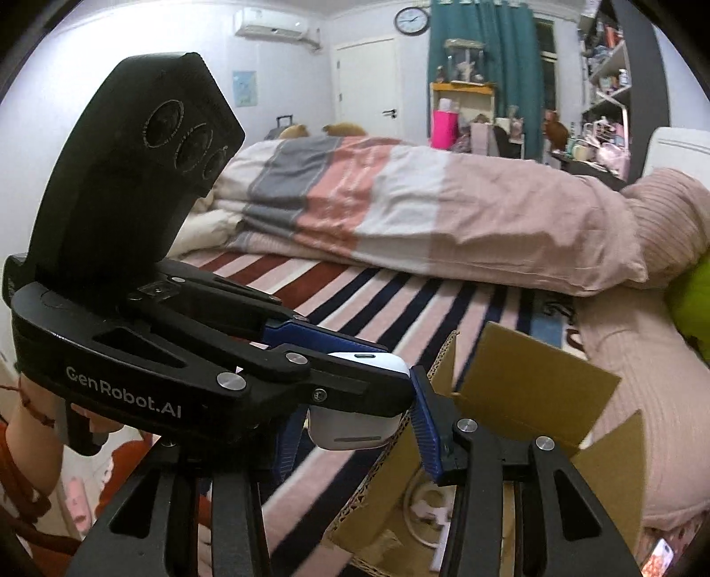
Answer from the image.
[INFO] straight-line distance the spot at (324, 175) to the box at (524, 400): 64.9 centimetres
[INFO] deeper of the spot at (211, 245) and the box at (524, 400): The spot at (211, 245)
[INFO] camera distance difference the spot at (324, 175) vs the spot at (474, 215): 18.2 centimetres
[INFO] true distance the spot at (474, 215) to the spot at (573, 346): 30.6 centimetres
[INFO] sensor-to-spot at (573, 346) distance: 36.0 centimetres
